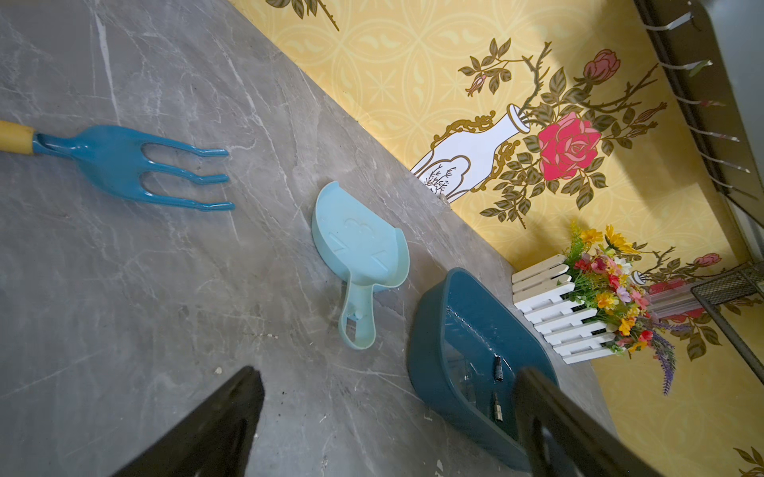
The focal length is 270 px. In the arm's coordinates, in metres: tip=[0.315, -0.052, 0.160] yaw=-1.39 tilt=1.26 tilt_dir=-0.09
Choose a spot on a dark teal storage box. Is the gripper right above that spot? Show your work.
Dark teal storage box: pixel (465, 328)
Spot straight below the gripper: (242, 425)
Offset right in the picture ≈ 0.290 m
Offset up in the picture ≈ 0.132 m
Picture right, in the arm's axes = (cos(yaw), sin(yaw)) = (cos(-1.39), sin(-1.39)) = (0.180, -0.984)
Picture up, in the arm's axes = (-sin(yaw), cos(yaw)) = (0.984, 0.180)
Move = offset right * picture right + offset up * picture up = 0.290 * (0.180, -0.984) + 0.132 * (0.984, 0.180) = (0.182, -0.262) m
New position = tip + move = (0.315, -0.052) + (0.182, -0.262) = (0.497, -0.314) m
Distance to move = sqrt(0.182^2 + (-0.262)^2) = 0.319 m
Lined up (within 0.02 m)? 0.319 >= 0.02, so no
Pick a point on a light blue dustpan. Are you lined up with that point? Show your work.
Light blue dustpan: pixel (362, 247)
Spot straight below the gripper: (242, 425)
Offset right in the picture ≈ 0.091 m
Offset up in the picture ≈ 0.186 m
Picture right, in the arm's axes = (cos(yaw), sin(yaw)) = (cos(-1.39), sin(-1.39)) = (0.180, -0.984)
Picture up, in the arm's axes = (-sin(yaw), cos(yaw)) = (0.984, 0.180)
Move = offset right * picture right + offset up * picture up = 0.091 * (0.180, -0.984) + 0.186 * (0.984, 0.180) = (0.199, -0.056) m
New position = tip + move = (0.315, -0.052) + (0.199, -0.056) = (0.514, -0.108) m
Distance to move = sqrt(0.199^2 + (-0.056)^2) = 0.207 m
Lined up (within 0.02 m)? 0.207 >= 0.02, so no
